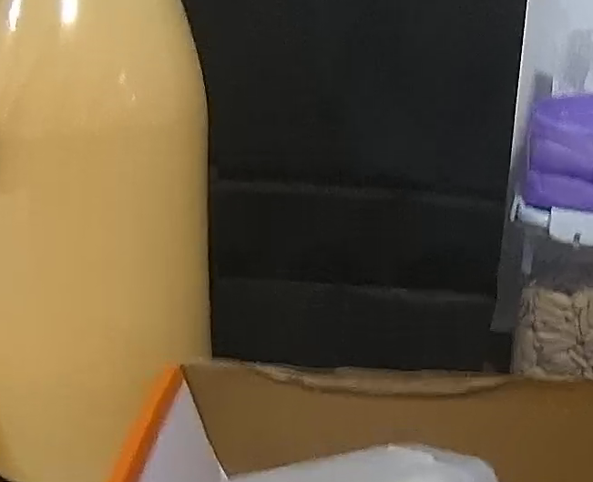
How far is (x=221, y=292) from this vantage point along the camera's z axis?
1.436ft

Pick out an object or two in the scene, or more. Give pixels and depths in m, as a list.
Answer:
- seed container [591, 314]: 0.390 m
- black paper bag [364, 122]: 0.405 m
- yellow jug [71, 230]: 0.286 m

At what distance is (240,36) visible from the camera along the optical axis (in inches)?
16.03

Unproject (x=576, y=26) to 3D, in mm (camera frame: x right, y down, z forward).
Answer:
(202, -172, 472)

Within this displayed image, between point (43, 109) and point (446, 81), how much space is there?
0.228 meters

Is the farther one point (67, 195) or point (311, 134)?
point (311, 134)

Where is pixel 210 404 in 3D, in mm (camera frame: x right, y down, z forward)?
(-39, 70, 294)

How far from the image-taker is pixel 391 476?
8.39 inches

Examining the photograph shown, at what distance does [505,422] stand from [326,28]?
0.249m

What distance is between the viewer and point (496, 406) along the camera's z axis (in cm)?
28.7

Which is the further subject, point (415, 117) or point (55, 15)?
point (415, 117)

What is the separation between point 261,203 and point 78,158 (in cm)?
16.1

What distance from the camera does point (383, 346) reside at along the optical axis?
1.404ft

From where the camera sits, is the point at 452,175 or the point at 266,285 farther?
the point at 266,285

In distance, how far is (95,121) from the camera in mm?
280

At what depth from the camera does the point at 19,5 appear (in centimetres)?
27.1

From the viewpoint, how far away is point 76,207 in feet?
0.935

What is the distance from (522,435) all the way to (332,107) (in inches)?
8.72
